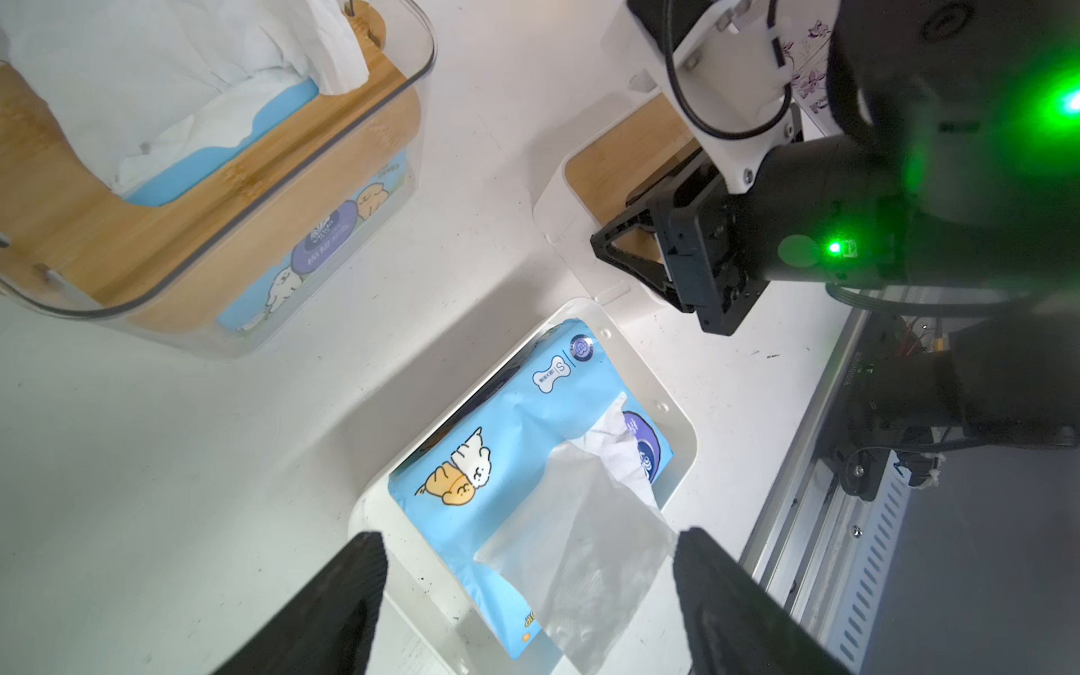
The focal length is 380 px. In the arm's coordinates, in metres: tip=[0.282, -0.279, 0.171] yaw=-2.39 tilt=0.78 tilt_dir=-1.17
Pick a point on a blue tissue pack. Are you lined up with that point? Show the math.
Blue tissue pack: at (503, 431)
Spot straight below the gripper: (470, 496)
Error right in the picture ≈ 0.015 m
Error up in the picture ≈ 0.028 m
Picture right, in the arm's axes = (cos(yaw), sin(yaw)) = (cos(-2.39), sin(-2.39)) = (-0.731, -0.683)
Picture up, in the arm's axes = (-sin(yaw), cos(yaw)) = (0.683, -0.731)
Move = error right · picture right + error up · picture up = 0.015 · (-0.731, -0.683) + 0.028 · (0.683, -0.731) = (0.008, -0.031) m
New position = tip + move = (0.282, -0.279) + (0.008, -0.031) = (0.290, -0.310) m
Length of the move = √(0.008² + (-0.031)²) = 0.032 m
Lined up (within 0.02 m)? 0.032 ≥ 0.02, so no
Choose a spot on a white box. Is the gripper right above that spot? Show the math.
White box: at (690, 431)
Spot straight below the gripper: (470, 496)
Error right in the picture ≈ 0.143 m
Error up in the picture ≈ 0.028 m
Picture right, in the arm's axes = (cos(yaw), sin(yaw)) = (cos(-2.39), sin(-2.39)) = (-0.731, -0.683)
Picture up, in the arm's axes = (-sin(yaw), cos(yaw)) = (0.683, -0.731)
Move = error right · picture right + error up · picture up = 0.143 · (-0.731, -0.683) + 0.028 · (0.683, -0.731) = (-0.085, -0.118) m
New position = tip + move = (0.282, -0.279) + (-0.085, -0.118) = (0.197, -0.397) m
Length of the move = √((-0.085)² + (-0.118)²) = 0.145 m
Lined up (within 0.02 m)? 0.145 ≥ 0.02, so no
